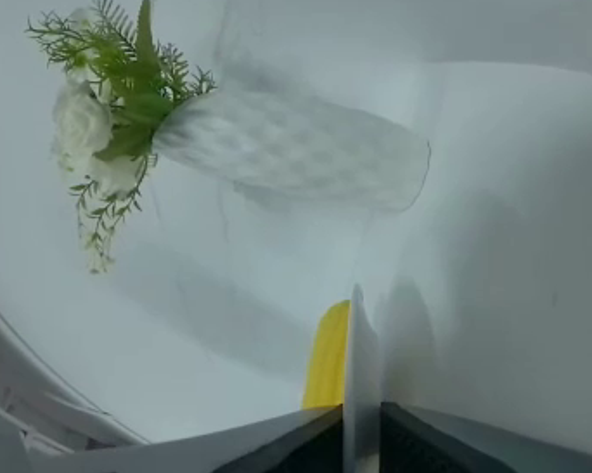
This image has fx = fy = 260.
Query: Give the depth of the point at (549, 120) relative to the camera. [cm]
Result: About 6.6 cm.
Query: Which of the point at (430, 87) or the point at (298, 279) is the shorter distance from the camera?
Result: The point at (430, 87).
Query: Let me know the depth of the point at (343, 56). [cm]
Result: About 25.2 cm.
Query: Seen from the camera, which is farther off, the point at (156, 265) or the point at (404, 229)?
Result: The point at (156, 265).
Query: What's the length of the vector from the point at (549, 120) to the point at (156, 265) in cm?
Result: About 57.3 cm.
Query: Not the pixel distance, the real one: how far is the point at (194, 106) from the point at (343, 56) in cm?
Result: About 16.6 cm.
Query: How far are the point at (298, 279) and the point at (430, 87) from each other in cm?
Result: About 34.5 cm.
Query: How far is the point at (194, 106) from where the picture was taken in cm?
Result: About 18.1 cm.
